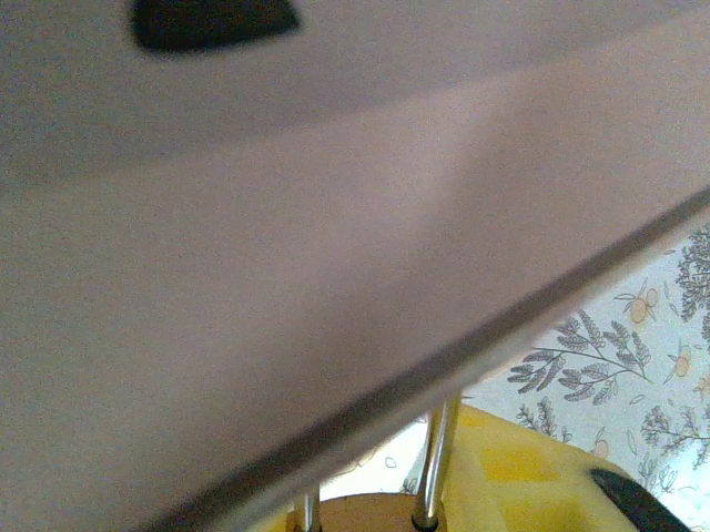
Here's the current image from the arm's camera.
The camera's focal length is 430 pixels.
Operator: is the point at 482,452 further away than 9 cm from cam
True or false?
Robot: false
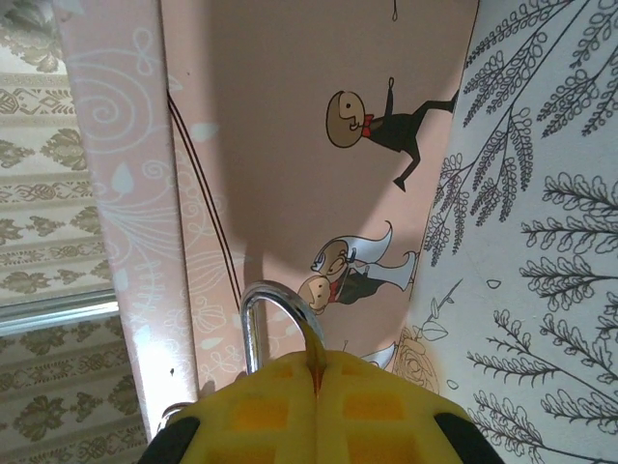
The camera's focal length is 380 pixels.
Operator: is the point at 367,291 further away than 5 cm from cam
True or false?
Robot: true
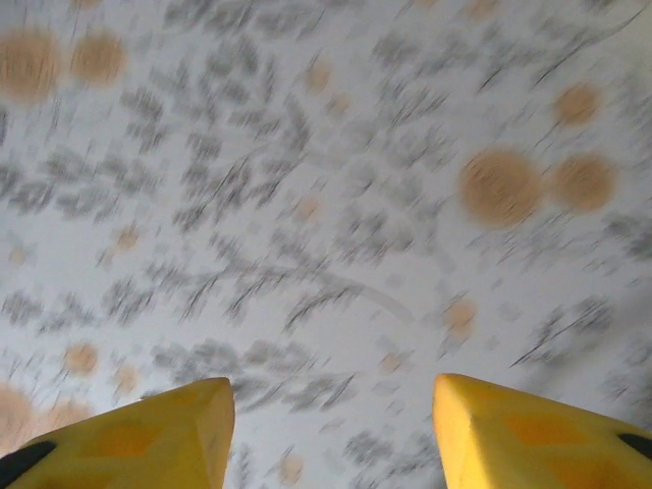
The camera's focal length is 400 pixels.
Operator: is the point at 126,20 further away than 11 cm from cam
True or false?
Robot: true
